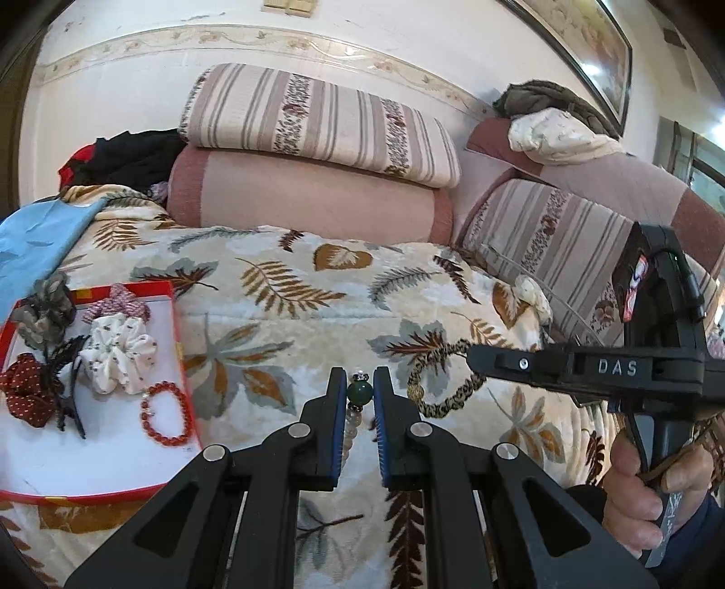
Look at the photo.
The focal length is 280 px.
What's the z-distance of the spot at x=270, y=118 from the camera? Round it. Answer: 49 centimeters.
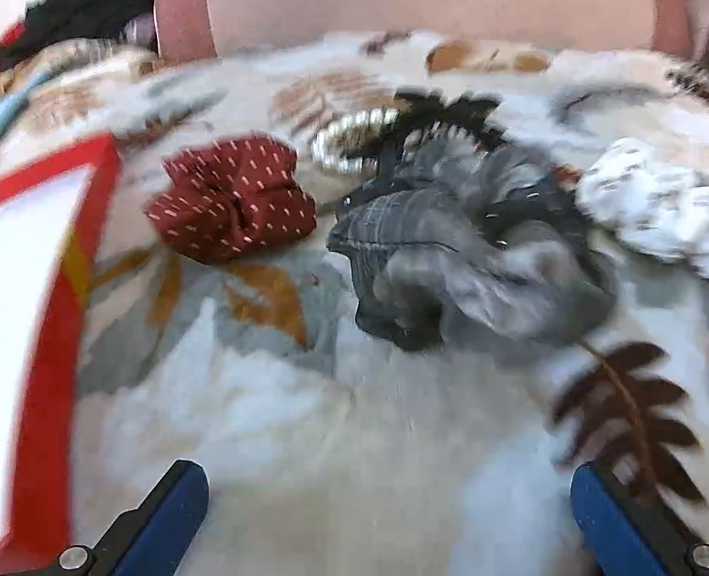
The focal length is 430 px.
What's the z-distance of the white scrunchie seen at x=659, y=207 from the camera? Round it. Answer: 15 centimeters.
